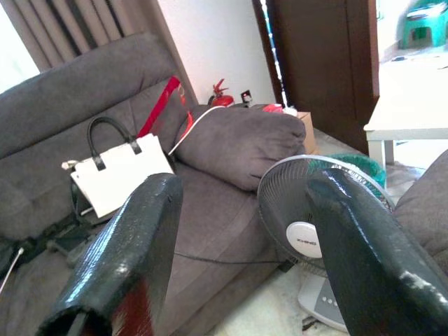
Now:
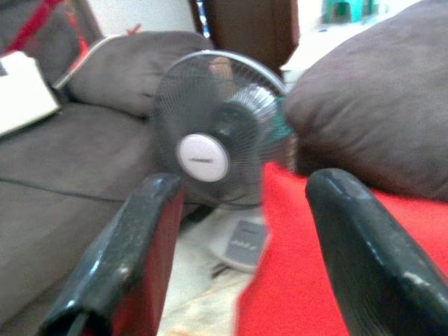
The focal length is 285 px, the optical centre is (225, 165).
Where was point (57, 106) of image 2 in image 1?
[173, 173]
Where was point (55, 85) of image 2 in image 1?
[169, 152]
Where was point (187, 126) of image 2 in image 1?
[294, 215]
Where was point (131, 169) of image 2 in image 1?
[240, 236]
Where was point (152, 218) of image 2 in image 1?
on the gripper
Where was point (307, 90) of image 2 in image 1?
[411, 221]
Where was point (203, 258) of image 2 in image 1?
[293, 309]
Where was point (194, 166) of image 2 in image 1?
[300, 245]
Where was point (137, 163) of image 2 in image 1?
[245, 231]
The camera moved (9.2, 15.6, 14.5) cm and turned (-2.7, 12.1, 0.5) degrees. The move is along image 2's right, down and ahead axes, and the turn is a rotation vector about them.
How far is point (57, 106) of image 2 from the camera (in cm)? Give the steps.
In image 1: (173, 173)
Lens distortion: small
Without the rotation = (173, 173) rotated by (2.7, -12.1, -0.5) degrees = (107, 160)
Disparity in y = 160 - 106 = 54 px
Pixels from centre = 160 - 165 = -5 px
Depth = (focal length · move down - pixels from centre · move ahead) / disparity = (285 · 15.6 - (-5) · 14.5) / 54 = (4446 - (-72.5)) / 54 = 4518.5 / 54 = 83.7 cm
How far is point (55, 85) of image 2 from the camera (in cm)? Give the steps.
In image 1: (169, 152)
Lens distortion: small
Without the rotation = (169, 152) rotated by (2.7, -12.1, -0.5) degrees = (102, 138)
Disparity in y = 138 - 85 = 53 px
Pixels from centre = 138 - 165 = -27 px
Depth = (focal length · move down - pixels from centre · move ahead) / disparity = (285 · 15.6 - (-27) · 14.5) / 53 = (4446 - (-391.5)) / 53 = 4837.5 / 53 = 91.3 cm
